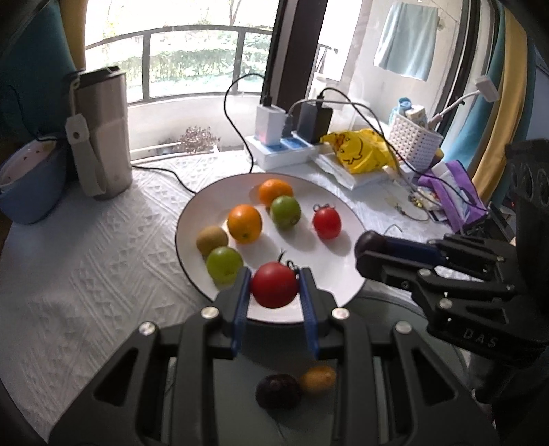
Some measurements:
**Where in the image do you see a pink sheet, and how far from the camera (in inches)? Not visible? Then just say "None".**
None

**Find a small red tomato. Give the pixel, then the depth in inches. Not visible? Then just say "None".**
327,223, 7.9 inches

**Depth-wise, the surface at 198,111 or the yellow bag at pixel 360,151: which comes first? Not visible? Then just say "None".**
The closer one is the yellow bag at pixel 360,151.

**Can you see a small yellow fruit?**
yes

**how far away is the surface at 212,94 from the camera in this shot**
That's 56.9 inches.

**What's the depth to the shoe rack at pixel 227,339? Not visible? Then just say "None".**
None

